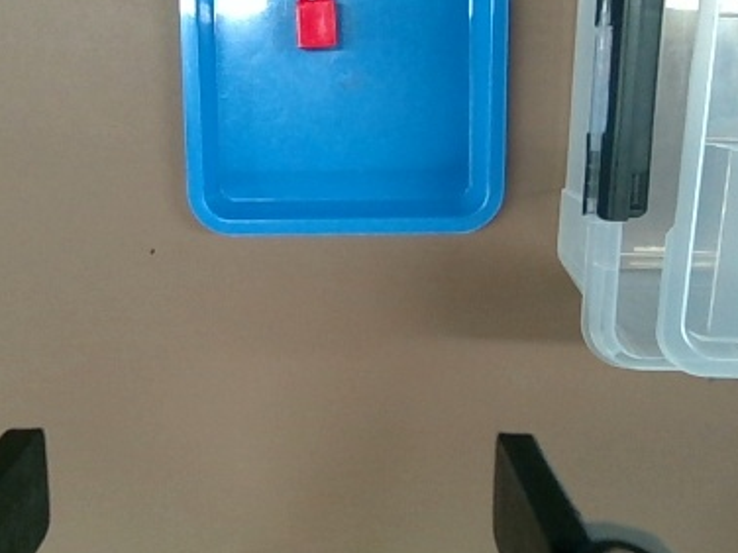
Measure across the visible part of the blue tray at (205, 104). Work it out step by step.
True size ≈ 26.6 cm
Edges: (181, 24), (509, 24)
Size in the image = 509 − 181 = 328 px
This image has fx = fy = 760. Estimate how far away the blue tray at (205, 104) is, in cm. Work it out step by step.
Distance = focal length × true size ÷ size in the image = 760 × 26.6 ÷ 328 = 61.6 cm
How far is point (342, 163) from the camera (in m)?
0.661
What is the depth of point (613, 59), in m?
0.476
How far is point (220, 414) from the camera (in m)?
0.703
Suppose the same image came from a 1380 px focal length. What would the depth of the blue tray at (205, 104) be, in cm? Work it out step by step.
Distance = focal length × true size ÷ size in the image = 1380 × 26.6 ÷ 328 = 111.9 cm
